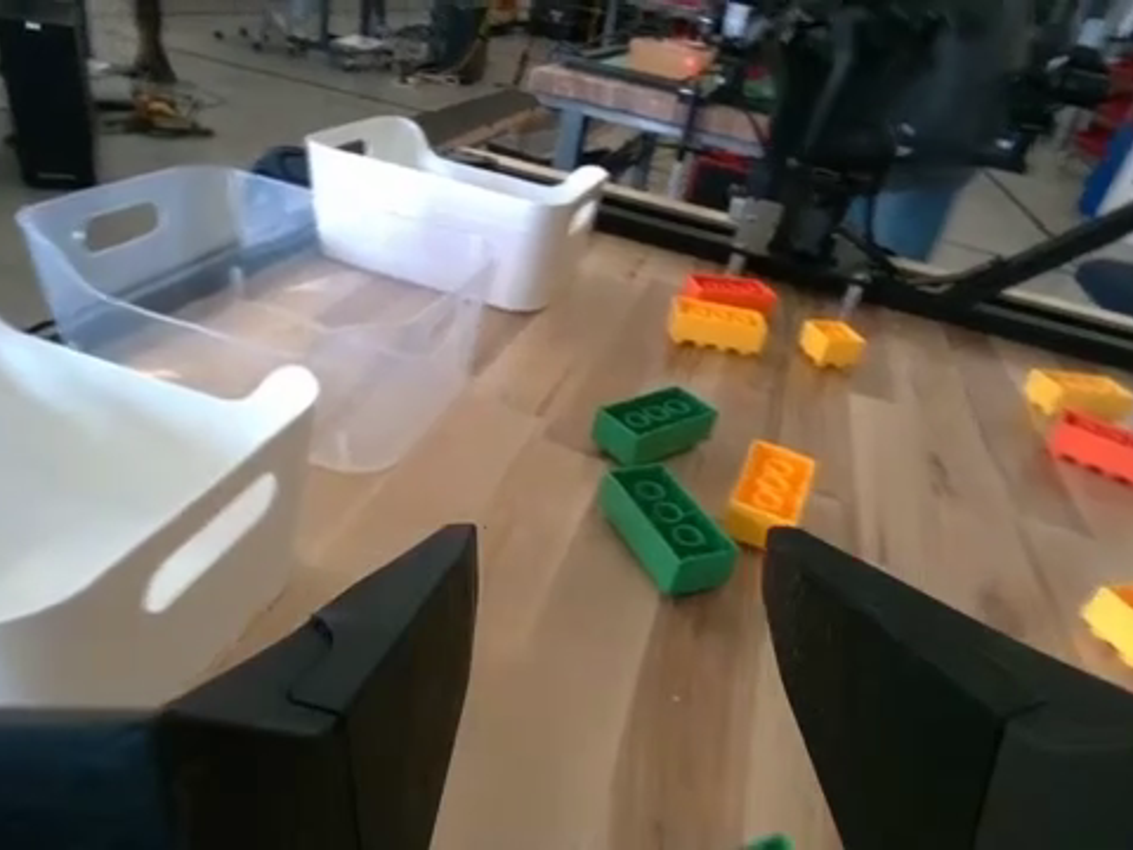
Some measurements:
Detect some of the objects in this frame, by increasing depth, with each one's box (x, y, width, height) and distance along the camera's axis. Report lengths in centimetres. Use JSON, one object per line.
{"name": "green toy brick", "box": [600, 465, 139, 130], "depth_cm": 32.2}
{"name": "orange toy brick", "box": [722, 442, 95, 106], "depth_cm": 36.8}
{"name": "green toy brick", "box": [592, 387, 126, 78], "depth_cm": 40.4}
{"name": "clear plastic bin", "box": [17, 168, 476, 304], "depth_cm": 46.9}
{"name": "white plastic bin", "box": [307, 116, 300, 196], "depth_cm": 50.7}
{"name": "orange toy brick", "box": [668, 295, 99, 59], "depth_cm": 53.8}
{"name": "orange toy brick", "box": [800, 319, 66, 49], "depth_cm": 54.5}
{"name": "orange toy brick", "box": [680, 274, 97, 42], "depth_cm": 57.8}

